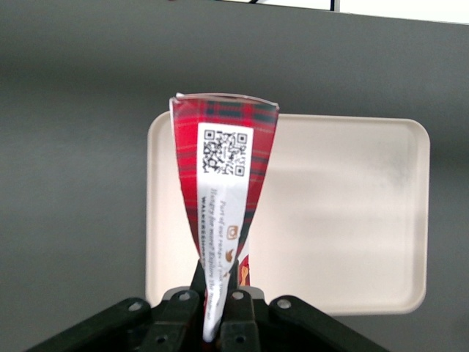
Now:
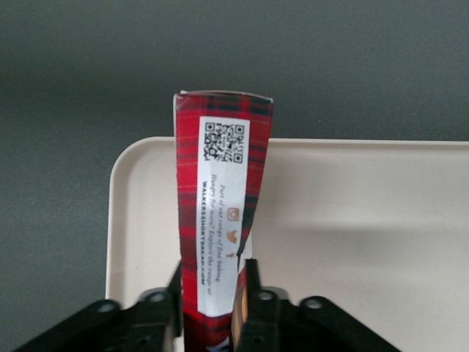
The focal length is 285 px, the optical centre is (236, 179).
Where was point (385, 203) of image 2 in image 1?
[309, 154]
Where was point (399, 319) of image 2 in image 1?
[314, 221]
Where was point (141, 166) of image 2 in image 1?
[163, 129]
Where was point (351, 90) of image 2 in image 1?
[293, 84]
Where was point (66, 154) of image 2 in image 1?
[117, 120]
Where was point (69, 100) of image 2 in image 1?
[117, 87]
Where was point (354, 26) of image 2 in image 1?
[297, 42]
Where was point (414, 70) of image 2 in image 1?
[333, 72]
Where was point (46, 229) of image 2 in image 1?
[107, 166]
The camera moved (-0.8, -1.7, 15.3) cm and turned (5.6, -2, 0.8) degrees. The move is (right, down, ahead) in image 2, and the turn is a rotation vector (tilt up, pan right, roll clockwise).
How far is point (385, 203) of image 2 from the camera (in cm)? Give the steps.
Same point in image 1: (309, 154)
Lens distortion: small
With the camera's turn undone = (309, 154) rotated by (-5.6, 2, -0.8) degrees = (319, 181)
Parallax in x = 319 − 385 = -66 px
Pixels from centre = 319 − 236 = 83 px
Depth = (focal length × move right − pixels from centre × move ahead) ÷ parallax = (285 × (-0.8) − 83 × 15.3) ÷ (-66) = (-228 − 1269.9) ÷ (-66) = -1497.9 ÷ (-66) = 22.7 cm
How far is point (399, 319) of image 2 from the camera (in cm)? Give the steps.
Same point in image 1: (314, 221)
Lens distortion: small
With the camera's turn undone = (314, 221) rotated by (-5.6, 2, -0.8) degrees = (327, 249)
Parallax in x = 327 − 399 = -72 px
Pixels from centre = 327 − 236 = 91 px
Depth = (focal length × move right − pixels from centre × move ahead) ÷ parallax = (285 × (-0.8) − 91 × 15.3) ÷ (-72) = (-228 − 1392.3) ÷ (-72) = -1620.3 ÷ (-72) = 22.5 cm
